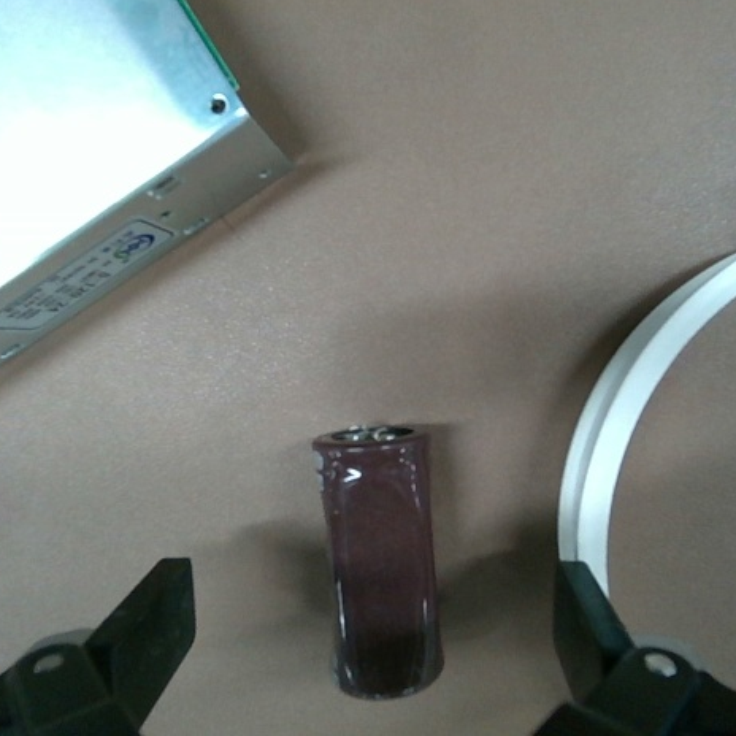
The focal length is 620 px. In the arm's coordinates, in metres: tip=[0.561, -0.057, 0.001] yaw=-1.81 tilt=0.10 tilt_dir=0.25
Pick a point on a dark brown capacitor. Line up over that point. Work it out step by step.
Dark brown capacitor: at (379, 570)
Where the gripper would land: (374, 594)
Offset right in the picture ≈ 0.003 m
Offset up in the picture ≈ 0.011 m
Picture right, in the arm's axes = (cos(yaw), sin(yaw)) = (cos(-1.81), sin(-1.81)) = (-0.237, -0.972)
Picture up, in the arm's axes = (-sin(yaw), cos(yaw)) = (0.972, -0.237)
Move = offset right × picture right + offset up × picture up = 0.003 × (-0.237, -0.972) + 0.011 × (0.972, -0.237) = (0.010, -0.006) m
New position = tip + move = (0.561, -0.057) + (0.010, -0.006) = (0.571, -0.063) m
Length of the move = √(0.010² + (-0.006)²) = 0.012 m
Lined up to begin with (within 0.02 m)? 0.012 < 0.02, so yes
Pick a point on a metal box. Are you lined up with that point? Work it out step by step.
Metal box: at (45, 183)
Where the gripper would land: (374, 594)
Offset right in the picture ≈ -0.067 m
Offset up in the picture ≈ 0.102 m
Picture right, in the arm's axes = (cos(yaw), sin(yaw)) = (cos(-1.81), sin(-1.81)) = (-0.237, -0.972)
Picture up, in the arm's axes = (-sin(yaw), cos(yaw)) = (0.972, -0.237)
Move = offset right × picture right + offset up × picture up = -0.067 × (-0.237, -0.972) + 0.102 × (0.972, -0.237) = (0.115, 0.041) m
New position = tip + move = (0.561, -0.057) + (0.115, 0.041) = (0.676, -0.016) m
Length of the move = √(0.115² + 0.041²) = 0.122 m
Lined up (within 0.02 m)? 0.122 ≥ 0.02, so no
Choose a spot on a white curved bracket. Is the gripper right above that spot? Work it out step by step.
White curved bracket: at (633, 375)
Where the gripper would land: (374, 594)
Offset right in the picture ≈ 0.063 m
Offset up in the picture ≈ 0.058 m
Picture right, in the arm's axes = (cos(yaw), sin(yaw)) = (cos(-1.81), sin(-1.81)) = (-0.237, -0.972)
Picture up, in the arm's axes = (-sin(yaw), cos(yaw)) = (0.972, -0.237)
Move = offset right × picture right + offset up × picture up = 0.063 × (-0.237, -0.972) + 0.058 × (0.972, -0.237) = (0.041, -0.075) m
New position = tip + move = (0.561, -0.057) + (0.041, -0.075) = (0.602, -0.132) m
Length of the move = √(0.041² + (-0.075)²) = 0.085 m
Lined up (within 0.02 m)? 0.085 ≥ 0.02, so no
